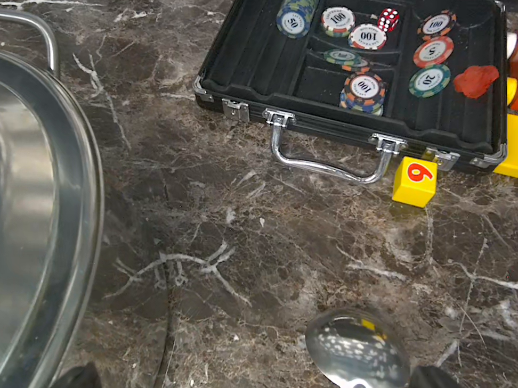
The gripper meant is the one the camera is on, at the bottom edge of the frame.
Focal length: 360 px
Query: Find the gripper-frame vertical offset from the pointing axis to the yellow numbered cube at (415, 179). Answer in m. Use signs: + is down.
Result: +0.047
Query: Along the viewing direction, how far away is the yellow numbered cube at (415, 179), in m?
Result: 0.297
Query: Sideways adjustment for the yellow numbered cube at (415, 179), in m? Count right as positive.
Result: +0.136
